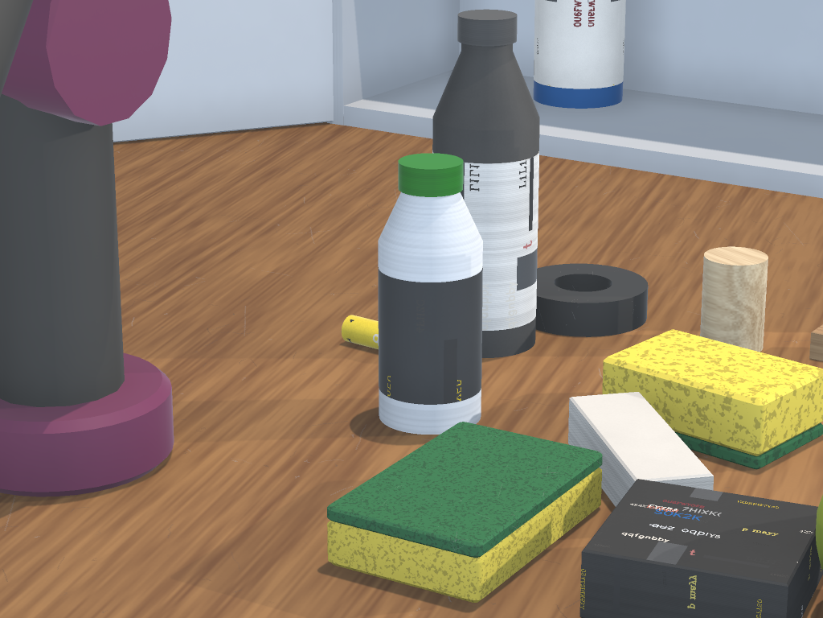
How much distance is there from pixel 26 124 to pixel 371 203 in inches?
19.75

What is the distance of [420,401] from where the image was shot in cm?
95.2

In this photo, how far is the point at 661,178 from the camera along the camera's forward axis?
1.400 meters

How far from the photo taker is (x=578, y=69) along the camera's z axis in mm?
1524

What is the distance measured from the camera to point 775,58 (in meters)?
1.522

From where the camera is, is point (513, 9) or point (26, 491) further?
point (513, 9)

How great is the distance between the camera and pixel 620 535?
30.83 inches

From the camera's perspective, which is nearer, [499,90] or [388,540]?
[388,540]

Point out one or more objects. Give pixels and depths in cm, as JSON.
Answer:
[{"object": "sponge", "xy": [464, 510], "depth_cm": 81.3}]

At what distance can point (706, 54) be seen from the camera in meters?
1.552

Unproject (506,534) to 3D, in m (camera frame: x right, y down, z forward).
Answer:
(0.037, 0.088, 0.801)

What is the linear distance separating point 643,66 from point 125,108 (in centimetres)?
78.6

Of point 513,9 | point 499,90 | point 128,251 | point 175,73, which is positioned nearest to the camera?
point 499,90

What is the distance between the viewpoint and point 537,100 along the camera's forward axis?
155.4 centimetres

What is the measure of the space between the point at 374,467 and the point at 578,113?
65.1cm

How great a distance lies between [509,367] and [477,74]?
0.490 feet

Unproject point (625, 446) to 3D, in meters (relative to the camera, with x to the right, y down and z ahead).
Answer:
(0.092, 0.059, 0.880)

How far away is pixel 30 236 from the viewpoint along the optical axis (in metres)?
0.870
